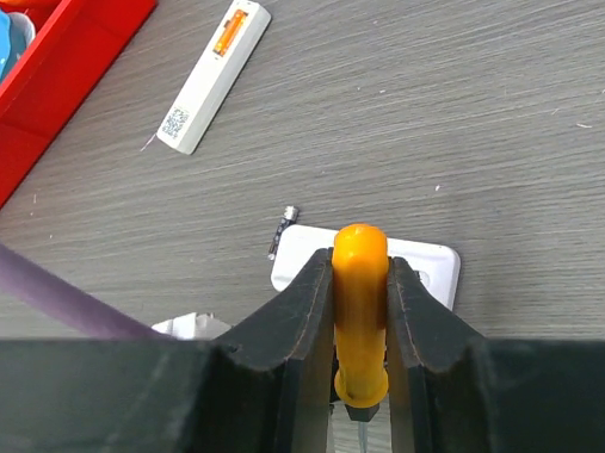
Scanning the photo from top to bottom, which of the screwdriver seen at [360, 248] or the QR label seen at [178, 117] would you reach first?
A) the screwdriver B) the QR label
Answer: B) the QR label
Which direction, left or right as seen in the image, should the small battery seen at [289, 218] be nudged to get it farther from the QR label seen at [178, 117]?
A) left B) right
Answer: B) right
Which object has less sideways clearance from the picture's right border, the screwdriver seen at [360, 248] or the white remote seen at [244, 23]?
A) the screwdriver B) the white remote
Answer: A) the screwdriver
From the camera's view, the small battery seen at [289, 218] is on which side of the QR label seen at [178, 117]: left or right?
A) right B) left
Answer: A) right
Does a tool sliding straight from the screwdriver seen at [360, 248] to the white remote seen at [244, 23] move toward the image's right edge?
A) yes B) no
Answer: B) no
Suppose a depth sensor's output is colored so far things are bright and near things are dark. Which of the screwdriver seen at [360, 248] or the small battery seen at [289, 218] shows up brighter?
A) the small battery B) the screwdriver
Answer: A) the small battery
